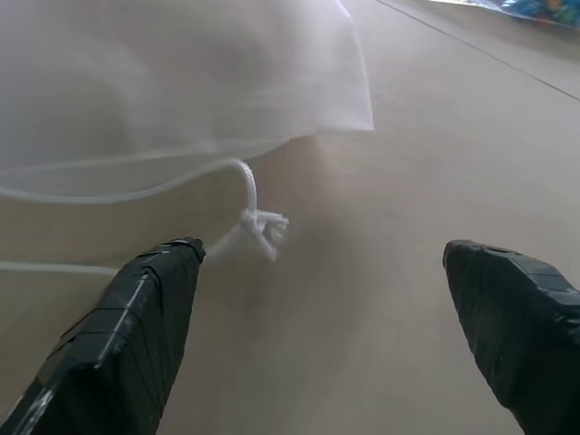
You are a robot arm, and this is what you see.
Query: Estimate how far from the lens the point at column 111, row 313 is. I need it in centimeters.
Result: around 6.0 cm
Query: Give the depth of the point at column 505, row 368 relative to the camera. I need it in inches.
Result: around 2.9 in
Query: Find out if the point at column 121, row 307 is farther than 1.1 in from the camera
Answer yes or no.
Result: yes
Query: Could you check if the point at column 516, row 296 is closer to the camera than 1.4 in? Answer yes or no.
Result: no
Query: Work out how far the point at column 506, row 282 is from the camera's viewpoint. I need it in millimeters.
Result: around 74 mm
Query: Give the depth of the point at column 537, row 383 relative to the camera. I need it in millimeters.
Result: around 65 mm
